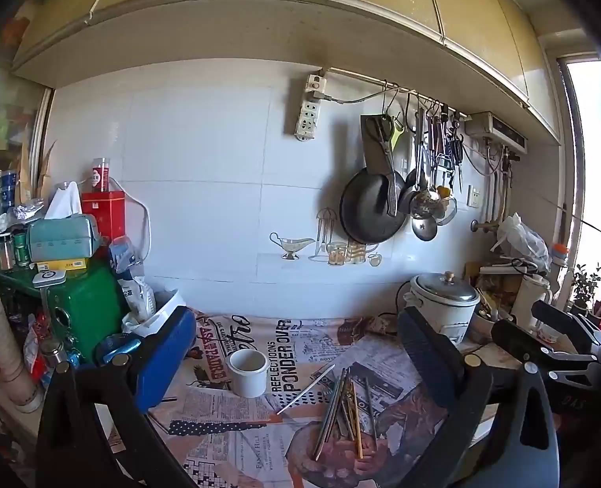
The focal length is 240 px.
Looking through the camera, the surface at x=292, y=54 is about 20.3 in away.
The surface at x=183, y=163 has a depth from the camera of 23.3 in.
The distance between the lens and the surface at x=337, y=277 is 29.9 in.
